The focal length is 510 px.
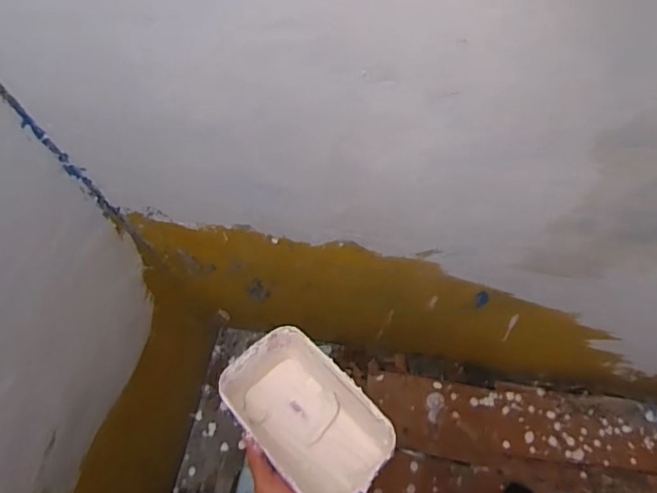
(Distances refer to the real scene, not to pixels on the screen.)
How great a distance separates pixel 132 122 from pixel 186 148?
80mm

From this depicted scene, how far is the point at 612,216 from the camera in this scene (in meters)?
0.693

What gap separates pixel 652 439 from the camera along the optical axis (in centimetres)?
146.9

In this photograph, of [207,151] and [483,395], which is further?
[483,395]

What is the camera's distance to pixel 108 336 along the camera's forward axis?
1.042 m

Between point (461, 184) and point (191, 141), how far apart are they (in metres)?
0.393

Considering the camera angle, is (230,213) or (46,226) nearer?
(46,226)

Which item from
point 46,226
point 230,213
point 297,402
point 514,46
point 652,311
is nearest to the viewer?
point 514,46

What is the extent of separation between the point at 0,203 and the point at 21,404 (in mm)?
323

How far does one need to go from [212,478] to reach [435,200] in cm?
111.7

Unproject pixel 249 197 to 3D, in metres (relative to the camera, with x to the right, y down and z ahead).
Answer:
(-0.128, -0.083, 0.855)

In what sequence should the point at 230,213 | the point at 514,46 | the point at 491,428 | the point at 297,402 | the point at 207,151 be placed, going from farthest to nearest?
1. the point at 491,428
2. the point at 230,213
3. the point at 207,151
4. the point at 297,402
5. the point at 514,46

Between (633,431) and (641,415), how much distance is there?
52 millimetres

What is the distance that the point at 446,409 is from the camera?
1.461 metres

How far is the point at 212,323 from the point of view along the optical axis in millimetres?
1509

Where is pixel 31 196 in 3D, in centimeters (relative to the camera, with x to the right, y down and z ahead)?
(-43.7, -7.8, 79.7)

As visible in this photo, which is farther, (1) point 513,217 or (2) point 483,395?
(2) point 483,395

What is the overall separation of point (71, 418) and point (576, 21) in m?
1.011

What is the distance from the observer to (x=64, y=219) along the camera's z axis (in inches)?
34.64

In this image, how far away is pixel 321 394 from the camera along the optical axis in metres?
0.629

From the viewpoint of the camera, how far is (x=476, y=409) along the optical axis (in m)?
1.493

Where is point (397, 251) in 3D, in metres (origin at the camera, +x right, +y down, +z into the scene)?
(0.126, 0.007, 0.914)

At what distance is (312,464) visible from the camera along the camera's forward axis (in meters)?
0.584
